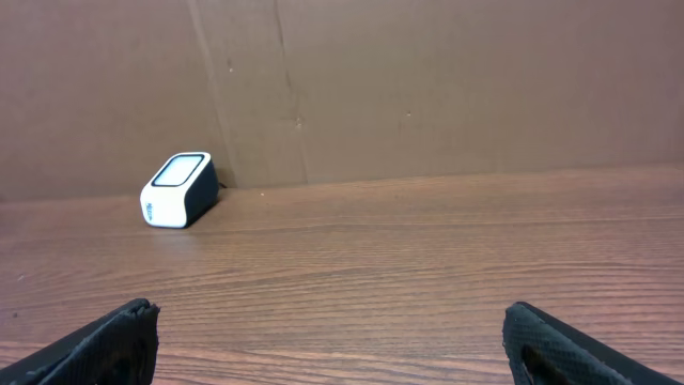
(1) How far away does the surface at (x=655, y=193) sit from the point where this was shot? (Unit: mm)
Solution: 473
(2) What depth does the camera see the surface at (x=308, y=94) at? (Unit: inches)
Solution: 23.3
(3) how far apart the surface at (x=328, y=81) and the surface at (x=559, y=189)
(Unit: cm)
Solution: 39.6
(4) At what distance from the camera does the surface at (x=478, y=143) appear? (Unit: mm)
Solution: 580
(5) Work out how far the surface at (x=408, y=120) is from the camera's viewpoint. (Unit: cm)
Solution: 58.3
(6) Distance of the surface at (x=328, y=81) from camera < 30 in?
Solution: Yep
